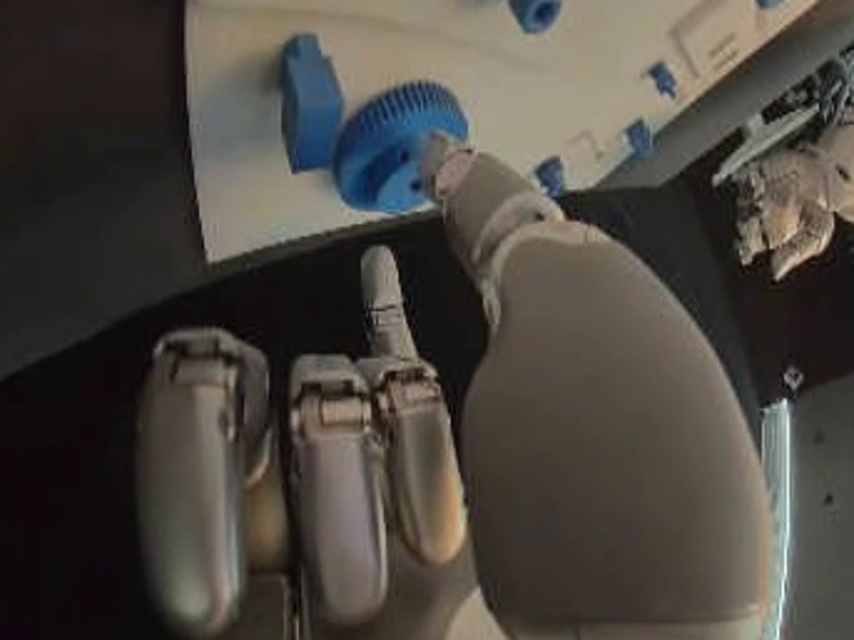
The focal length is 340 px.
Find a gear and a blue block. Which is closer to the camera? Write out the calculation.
Gear: at (392, 145), depth ≈ 11.7 cm
Blue block: at (312, 100), depth ≈ 7.1 cm
Compare the depths: 7.1 < 11.7
Closer: blue block
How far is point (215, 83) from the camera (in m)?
0.068
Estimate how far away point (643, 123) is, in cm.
25.5
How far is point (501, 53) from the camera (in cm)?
12.1
